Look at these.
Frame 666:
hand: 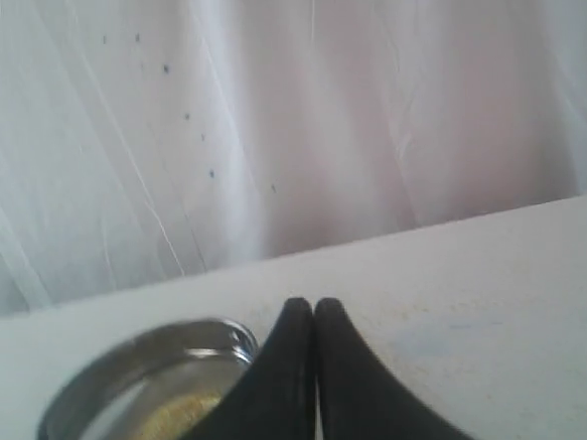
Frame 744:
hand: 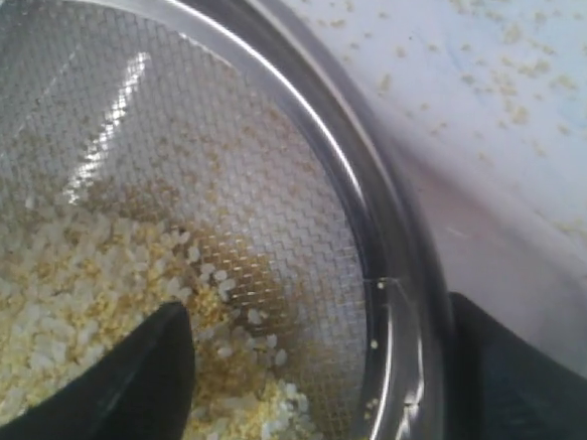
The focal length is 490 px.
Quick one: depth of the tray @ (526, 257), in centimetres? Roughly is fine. 12
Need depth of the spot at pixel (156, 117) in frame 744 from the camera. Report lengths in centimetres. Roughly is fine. 13
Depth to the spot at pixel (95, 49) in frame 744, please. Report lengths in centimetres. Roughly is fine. 13
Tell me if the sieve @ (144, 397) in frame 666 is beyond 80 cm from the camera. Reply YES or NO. NO
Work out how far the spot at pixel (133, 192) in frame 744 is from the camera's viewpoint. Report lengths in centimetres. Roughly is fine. 14
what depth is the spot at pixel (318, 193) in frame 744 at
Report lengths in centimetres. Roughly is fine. 12
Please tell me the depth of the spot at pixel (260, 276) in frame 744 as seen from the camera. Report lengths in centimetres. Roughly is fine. 13
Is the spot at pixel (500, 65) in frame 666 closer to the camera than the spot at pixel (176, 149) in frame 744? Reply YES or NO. NO
